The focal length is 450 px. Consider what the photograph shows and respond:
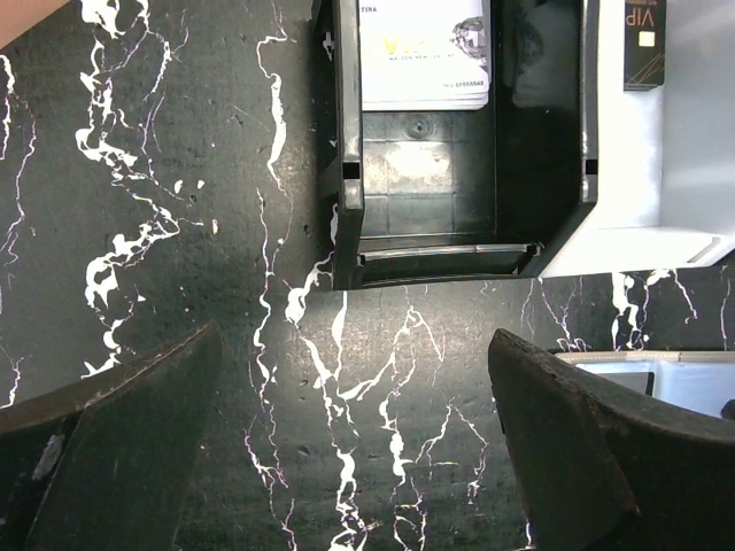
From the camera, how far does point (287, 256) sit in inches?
10.22

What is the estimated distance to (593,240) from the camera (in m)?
0.242

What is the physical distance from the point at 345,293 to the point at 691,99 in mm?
247

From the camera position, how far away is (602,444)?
0.258 ft

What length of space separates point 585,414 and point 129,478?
9.1 cm

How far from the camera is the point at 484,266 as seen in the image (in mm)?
244

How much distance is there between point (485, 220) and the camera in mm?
278

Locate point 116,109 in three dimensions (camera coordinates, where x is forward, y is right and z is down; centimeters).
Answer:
(23.5, -12.8, -8.9)

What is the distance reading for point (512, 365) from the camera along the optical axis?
0.408 feet

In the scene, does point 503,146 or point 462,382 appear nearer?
point 503,146

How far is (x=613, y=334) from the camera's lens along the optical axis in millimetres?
307

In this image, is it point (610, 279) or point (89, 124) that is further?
point (610, 279)

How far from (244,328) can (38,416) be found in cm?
18.7

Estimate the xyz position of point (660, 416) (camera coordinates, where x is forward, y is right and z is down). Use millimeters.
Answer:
(76, 51, 23)

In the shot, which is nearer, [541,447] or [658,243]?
[541,447]

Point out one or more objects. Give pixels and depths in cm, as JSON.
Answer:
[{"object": "pale card", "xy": [425, 52], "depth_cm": 25.0}]

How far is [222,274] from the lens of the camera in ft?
0.833

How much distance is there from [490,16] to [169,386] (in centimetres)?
26.1
